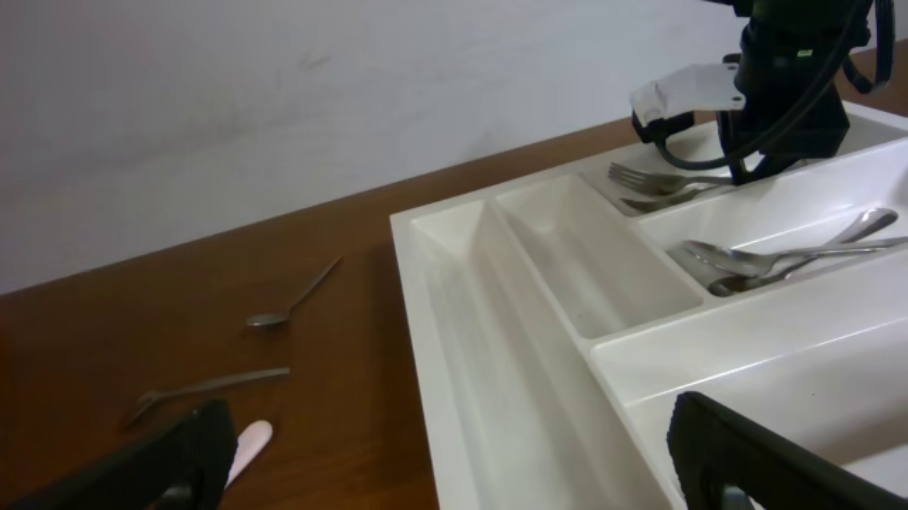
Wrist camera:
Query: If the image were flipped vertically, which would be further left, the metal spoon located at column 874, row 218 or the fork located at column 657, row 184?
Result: the fork
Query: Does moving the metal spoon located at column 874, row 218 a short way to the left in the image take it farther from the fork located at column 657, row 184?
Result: no
